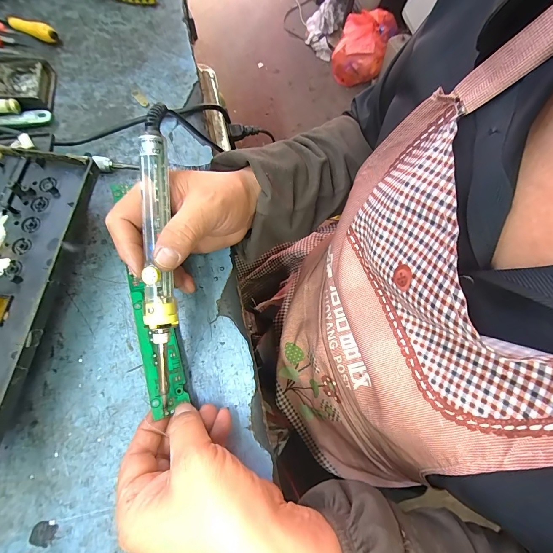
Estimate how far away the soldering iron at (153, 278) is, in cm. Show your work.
Opposite edges: (151, 109), (165, 415)
True size parallel to the image plane ≈ 23.3 cm
Apparent size = √((165 − 151)² + (415 − 109)²) = 306 px
Focal length ≈ 310 px
Distance = focal length × true size ÷ apparent size = 310 × 23.3 ÷ 306 = 23.6 cm
